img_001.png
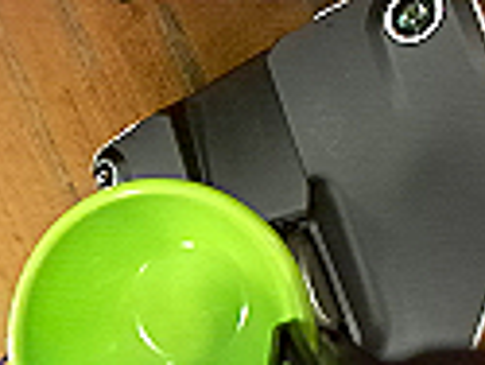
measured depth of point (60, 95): 43 in.
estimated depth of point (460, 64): 14 in.
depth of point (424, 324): 15 in.
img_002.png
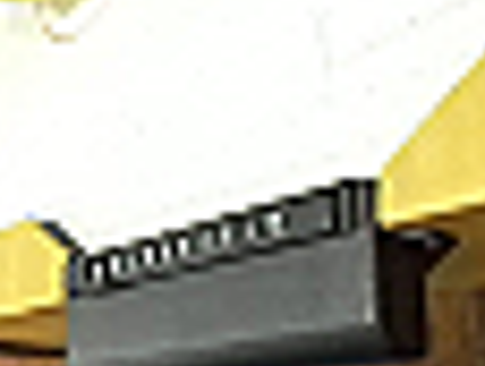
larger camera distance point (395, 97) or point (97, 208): Point (97, 208).
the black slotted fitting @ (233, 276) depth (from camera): 14 in.
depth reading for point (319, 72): 15 in.
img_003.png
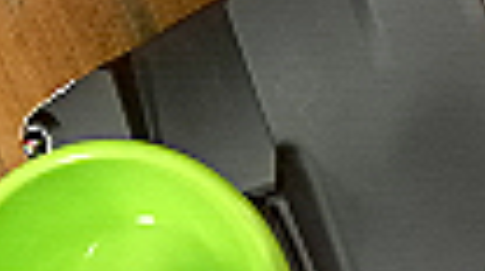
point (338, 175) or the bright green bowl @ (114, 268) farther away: Point (338, 175).
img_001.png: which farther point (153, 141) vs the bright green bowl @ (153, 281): Point (153, 141).
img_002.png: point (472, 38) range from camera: 12 in.
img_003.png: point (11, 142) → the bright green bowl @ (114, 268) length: 42 in.
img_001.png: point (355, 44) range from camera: 16 in.
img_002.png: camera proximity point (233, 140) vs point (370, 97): Point (370, 97).
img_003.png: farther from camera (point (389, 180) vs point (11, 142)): Point (11, 142).
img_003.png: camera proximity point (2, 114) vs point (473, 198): Point (473, 198).
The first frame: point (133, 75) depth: 36 in.
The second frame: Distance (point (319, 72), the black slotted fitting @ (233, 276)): 4 in.
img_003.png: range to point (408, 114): 16 in.
